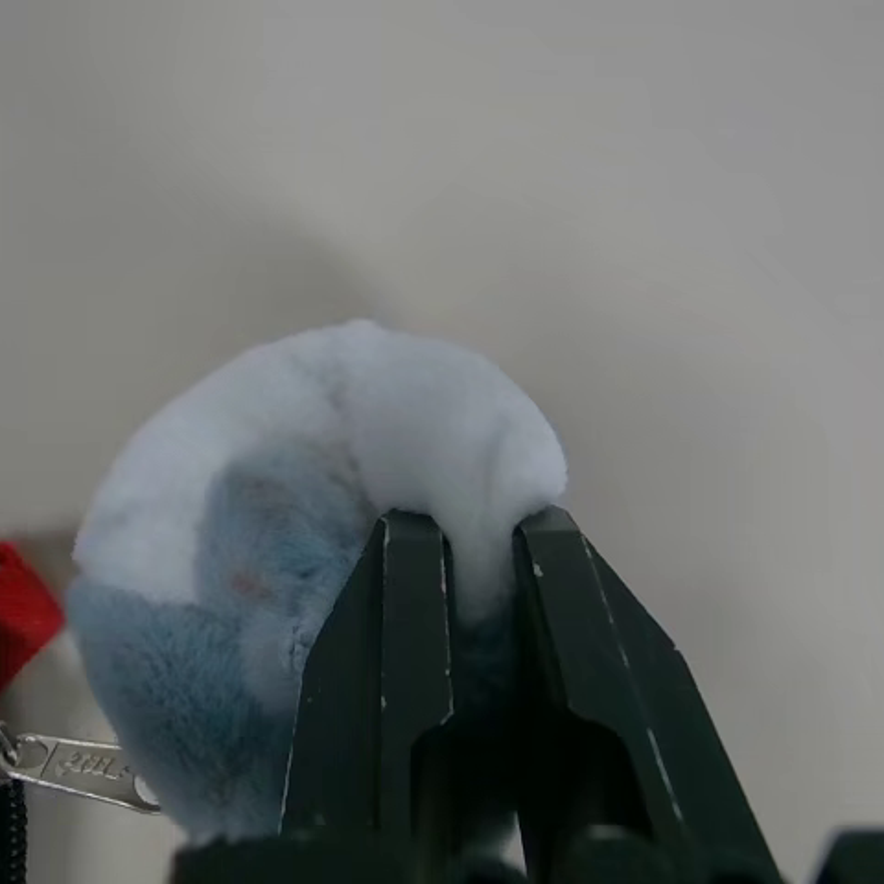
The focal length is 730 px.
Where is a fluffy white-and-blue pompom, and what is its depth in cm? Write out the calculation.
Position in the image: (315, 535)
Endpoints: (96, 697), (539, 408)
Span in pixels = √((539 - 96)² + (697 - 408)²) = 529 px
Actual span ≈ 6.4 cm
Depth = focal length · actual span / span in pixels = 730 · 6.4 / 529 = 8.8 cm
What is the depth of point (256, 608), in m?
0.087
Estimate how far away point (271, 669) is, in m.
0.084
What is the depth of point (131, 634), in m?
0.087
